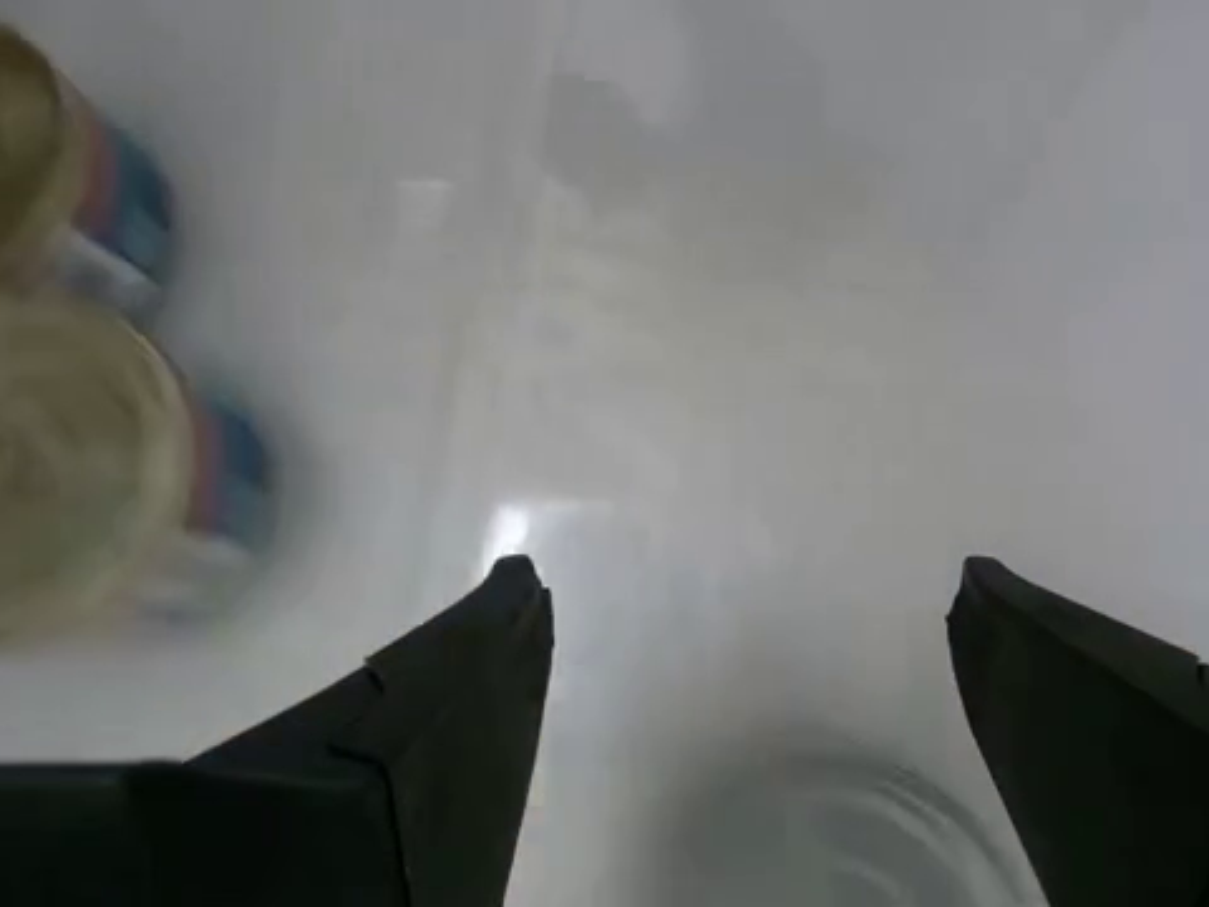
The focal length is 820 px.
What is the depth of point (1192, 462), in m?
0.223
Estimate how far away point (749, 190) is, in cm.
24.4
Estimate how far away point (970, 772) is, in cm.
21.1
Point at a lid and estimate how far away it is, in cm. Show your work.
Location: (23, 482)
Edge pixels: (26, 303), (26, 628)
Size in the image = 628 - 303 = 325 px
True size ≈ 7.9 cm
Depth = focal length × true size / size in the image = 820 × 7.9 / 325 = 19.9 cm
